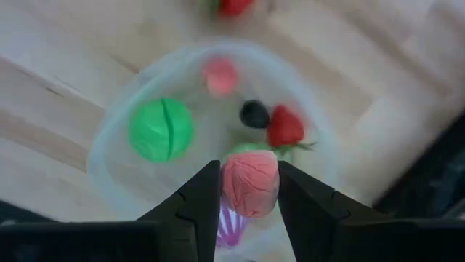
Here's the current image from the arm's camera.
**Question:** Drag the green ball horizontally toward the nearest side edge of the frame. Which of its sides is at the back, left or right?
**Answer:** Right.

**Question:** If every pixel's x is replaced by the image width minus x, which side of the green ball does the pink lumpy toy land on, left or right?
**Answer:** Left.

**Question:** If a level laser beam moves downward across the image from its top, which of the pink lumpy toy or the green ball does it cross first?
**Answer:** The green ball.

